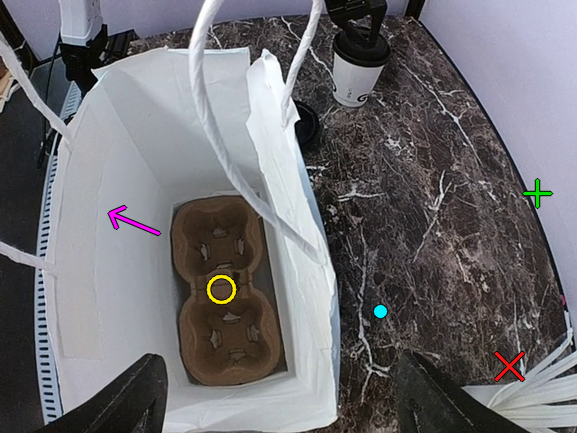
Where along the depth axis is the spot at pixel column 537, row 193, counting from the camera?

429 millimeters

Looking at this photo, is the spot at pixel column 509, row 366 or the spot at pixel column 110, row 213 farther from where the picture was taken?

The spot at pixel column 509, row 366

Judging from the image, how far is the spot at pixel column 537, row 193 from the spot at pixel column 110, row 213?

635 millimeters

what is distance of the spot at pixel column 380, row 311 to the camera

364 millimeters

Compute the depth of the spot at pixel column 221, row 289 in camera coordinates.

326 millimeters

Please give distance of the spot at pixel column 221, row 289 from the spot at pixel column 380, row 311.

199 millimeters

